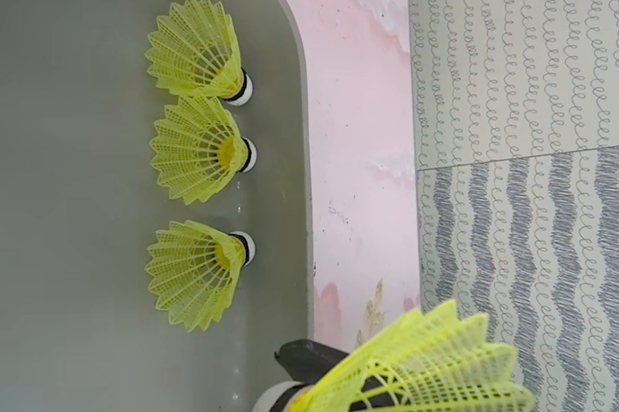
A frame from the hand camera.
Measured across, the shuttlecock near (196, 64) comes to 6.4 cm.
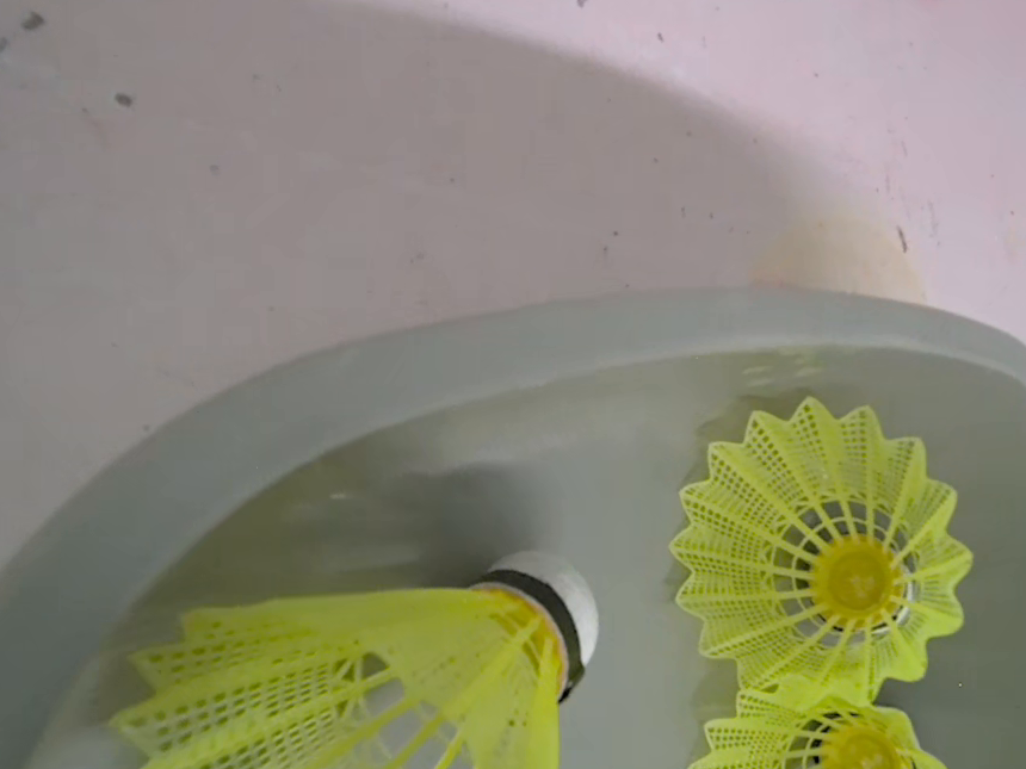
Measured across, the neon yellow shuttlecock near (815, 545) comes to 6.2 cm.
